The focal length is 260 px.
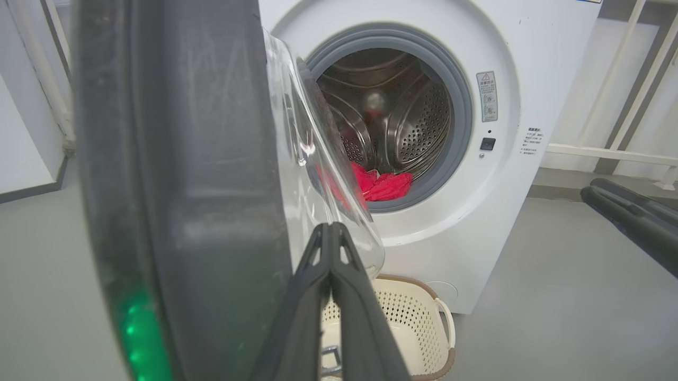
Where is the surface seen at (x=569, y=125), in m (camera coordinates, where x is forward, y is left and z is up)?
(1.273, -1.163, 0.396)

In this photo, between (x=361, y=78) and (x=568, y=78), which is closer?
(x=568, y=78)

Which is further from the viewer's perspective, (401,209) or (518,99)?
(401,209)

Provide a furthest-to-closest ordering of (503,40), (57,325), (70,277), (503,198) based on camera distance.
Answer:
(70,277) > (57,325) > (503,198) > (503,40)

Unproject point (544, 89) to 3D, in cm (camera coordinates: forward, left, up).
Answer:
(38.4, -31.3, 17.4)

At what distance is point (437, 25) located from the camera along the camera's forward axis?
37.4 centimetres

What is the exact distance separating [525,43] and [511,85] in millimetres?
59

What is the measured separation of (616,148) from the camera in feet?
4.295

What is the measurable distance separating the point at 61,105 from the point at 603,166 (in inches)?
126.12

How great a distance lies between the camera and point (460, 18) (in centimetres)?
36.5

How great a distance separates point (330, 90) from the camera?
0.768 metres

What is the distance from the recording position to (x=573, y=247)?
94.2 centimetres

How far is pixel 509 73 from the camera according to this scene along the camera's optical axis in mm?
389

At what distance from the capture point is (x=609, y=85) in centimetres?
111.6

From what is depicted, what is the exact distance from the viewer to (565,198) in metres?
1.258

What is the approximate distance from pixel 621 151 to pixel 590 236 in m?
0.709

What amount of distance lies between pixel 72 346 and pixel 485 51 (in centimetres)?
103.8

